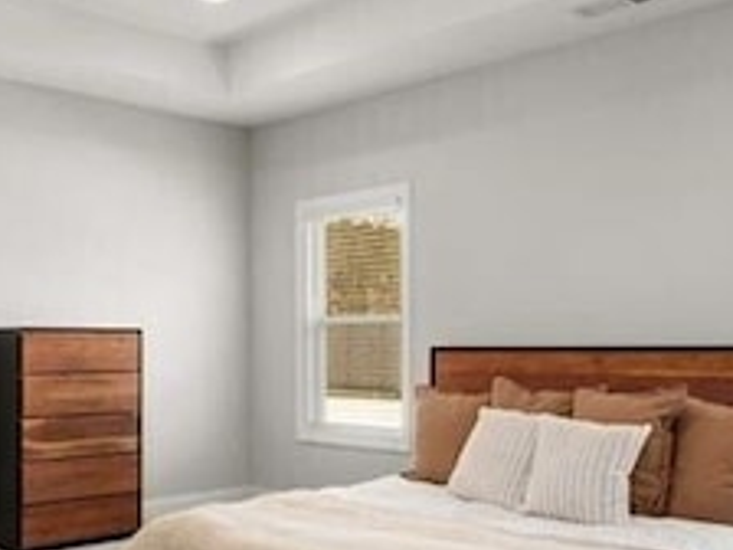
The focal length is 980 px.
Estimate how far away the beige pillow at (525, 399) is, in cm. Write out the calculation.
Endpoints: (488, 390), (572, 404)
True span ≈ 40.2 cm
Span in the image = sqrt((572 - 488)^2 + (404 - 390)^2) = 85 px
Distance from the camera = focal length * true span / span in the image = 980 * 40.2 / 85 = 463.5 cm
